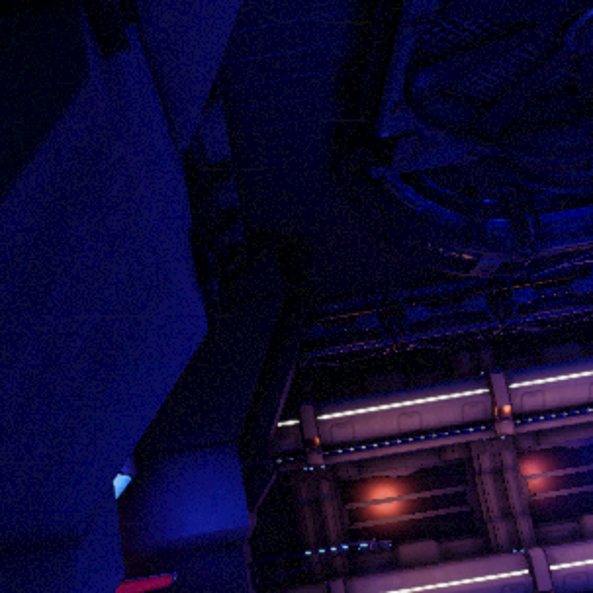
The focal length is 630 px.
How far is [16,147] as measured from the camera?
1.11m

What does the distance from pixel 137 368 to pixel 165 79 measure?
112cm

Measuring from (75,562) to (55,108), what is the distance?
6.10 feet

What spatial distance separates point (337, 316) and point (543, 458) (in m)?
7.50

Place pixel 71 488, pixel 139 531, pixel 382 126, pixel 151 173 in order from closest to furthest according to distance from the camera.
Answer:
pixel 151 173, pixel 71 488, pixel 382 126, pixel 139 531

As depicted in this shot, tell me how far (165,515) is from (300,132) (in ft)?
25.5

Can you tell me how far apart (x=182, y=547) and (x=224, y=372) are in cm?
378

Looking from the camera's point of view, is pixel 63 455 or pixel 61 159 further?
pixel 63 455

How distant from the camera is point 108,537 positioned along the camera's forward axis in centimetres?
279

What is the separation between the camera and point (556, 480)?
1712 centimetres

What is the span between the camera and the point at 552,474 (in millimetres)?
17109

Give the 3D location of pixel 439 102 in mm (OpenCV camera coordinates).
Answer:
(1993, -2642, 9678)

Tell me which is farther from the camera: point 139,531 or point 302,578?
point 302,578

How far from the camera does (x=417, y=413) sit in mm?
16427

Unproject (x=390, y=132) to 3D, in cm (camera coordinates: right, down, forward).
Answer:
(125, -214, 916)

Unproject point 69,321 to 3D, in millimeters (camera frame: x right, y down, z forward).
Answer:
(-550, 68, 1491)

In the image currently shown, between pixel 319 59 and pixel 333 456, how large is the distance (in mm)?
10231

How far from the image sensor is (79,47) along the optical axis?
1.18 meters

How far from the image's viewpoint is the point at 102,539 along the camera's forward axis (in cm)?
270

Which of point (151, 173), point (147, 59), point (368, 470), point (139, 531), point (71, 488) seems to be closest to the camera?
point (151, 173)

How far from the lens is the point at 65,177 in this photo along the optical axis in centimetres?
122

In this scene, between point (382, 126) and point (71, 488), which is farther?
point (382, 126)

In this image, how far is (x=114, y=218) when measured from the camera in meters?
1.47
